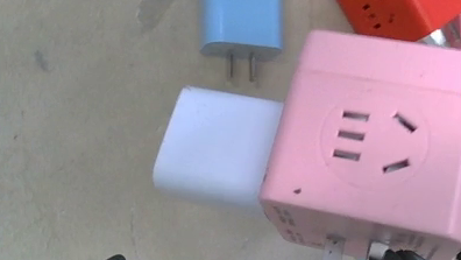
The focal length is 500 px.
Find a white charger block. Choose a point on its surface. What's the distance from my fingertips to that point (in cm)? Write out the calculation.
Where the fingertips would meet: pixel (263, 259), depth ≈ 14.8 cm
White charger block: pixel (212, 160), depth ≈ 16.1 cm
Ahead = object depth − fingertip depth = 16.1 − 14.8 = 1.3 cm
Right of the fingertips ≈ -1.7 cm
Down from the fingertips ≈ -3.0 cm
Total distance = √(ahead² + right² + down²) = √(1.3² + (-1.7)² + (-3.0)²) = 3.7 cm
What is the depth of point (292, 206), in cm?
13.6
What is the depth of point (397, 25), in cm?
27.3
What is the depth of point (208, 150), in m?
0.162
